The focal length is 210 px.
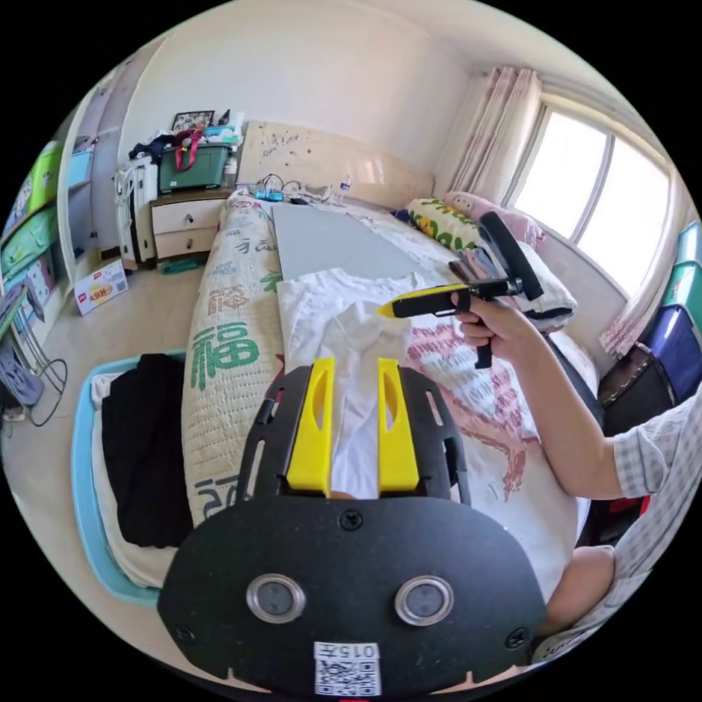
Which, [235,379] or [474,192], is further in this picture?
[474,192]

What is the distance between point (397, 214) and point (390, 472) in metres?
1.986

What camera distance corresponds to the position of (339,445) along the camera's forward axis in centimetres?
17.1

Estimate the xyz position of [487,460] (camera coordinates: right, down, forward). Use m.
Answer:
(0.151, 0.121, 0.183)

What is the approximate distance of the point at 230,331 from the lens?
0.832ft

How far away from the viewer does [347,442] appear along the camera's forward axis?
6.87 inches

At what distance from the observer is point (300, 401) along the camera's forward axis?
0.294ft

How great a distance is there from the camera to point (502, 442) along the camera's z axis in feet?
0.663

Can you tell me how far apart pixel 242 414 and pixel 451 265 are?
85.3 centimetres

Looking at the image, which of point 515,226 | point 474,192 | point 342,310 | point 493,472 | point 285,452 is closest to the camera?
point 285,452

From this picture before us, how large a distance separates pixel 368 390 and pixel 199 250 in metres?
1.489

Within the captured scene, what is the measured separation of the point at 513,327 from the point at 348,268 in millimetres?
367

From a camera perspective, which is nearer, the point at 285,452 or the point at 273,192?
the point at 285,452

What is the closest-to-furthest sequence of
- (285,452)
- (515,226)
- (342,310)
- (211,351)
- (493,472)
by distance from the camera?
(285,452) → (493,472) → (211,351) → (342,310) → (515,226)

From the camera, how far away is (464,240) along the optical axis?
111.9cm

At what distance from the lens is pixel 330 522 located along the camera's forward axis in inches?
1.72

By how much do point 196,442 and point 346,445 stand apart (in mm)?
144

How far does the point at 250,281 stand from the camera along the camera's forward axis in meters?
0.355

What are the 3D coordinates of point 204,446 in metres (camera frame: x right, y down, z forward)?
(-0.135, 0.087, 0.153)

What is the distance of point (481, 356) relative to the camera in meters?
0.249

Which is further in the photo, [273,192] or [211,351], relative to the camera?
[273,192]

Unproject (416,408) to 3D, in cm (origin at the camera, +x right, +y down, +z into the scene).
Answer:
(2.8, 2.5, 8.5)

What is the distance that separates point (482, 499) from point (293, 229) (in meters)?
0.776
